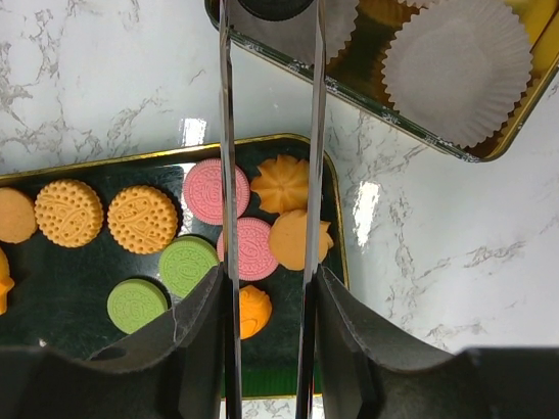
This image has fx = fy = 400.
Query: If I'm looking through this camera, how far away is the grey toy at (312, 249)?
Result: no grey toy visible
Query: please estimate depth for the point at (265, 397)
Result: 280 mm
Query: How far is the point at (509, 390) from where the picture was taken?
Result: 32 mm
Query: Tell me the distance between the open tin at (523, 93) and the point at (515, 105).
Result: 7 mm
